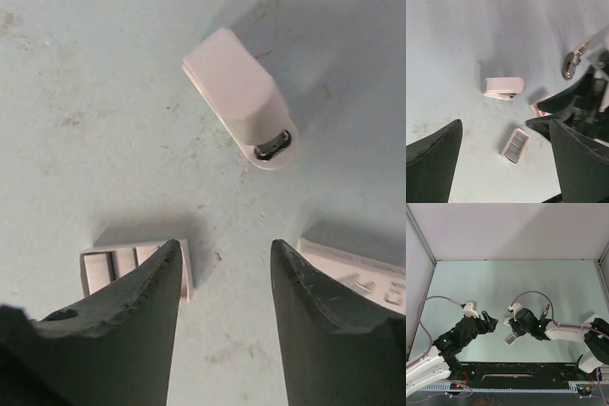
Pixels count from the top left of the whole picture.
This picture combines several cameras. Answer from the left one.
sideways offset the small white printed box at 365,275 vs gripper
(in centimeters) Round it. 6 centimetres to the right
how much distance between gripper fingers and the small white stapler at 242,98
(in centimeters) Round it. approx. 6 centimetres
